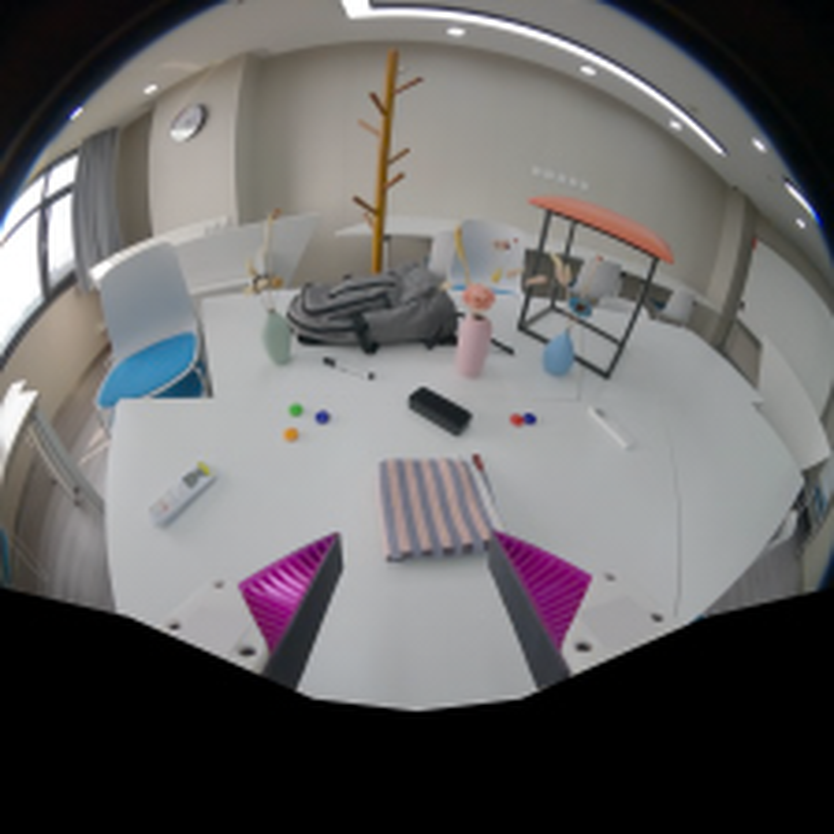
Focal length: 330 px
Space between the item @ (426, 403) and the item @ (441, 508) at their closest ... 7.7 cm
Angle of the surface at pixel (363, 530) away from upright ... 90 degrees
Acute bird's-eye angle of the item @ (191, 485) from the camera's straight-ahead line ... 27 degrees
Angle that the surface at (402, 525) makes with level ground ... 6 degrees
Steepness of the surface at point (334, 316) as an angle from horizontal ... 35 degrees
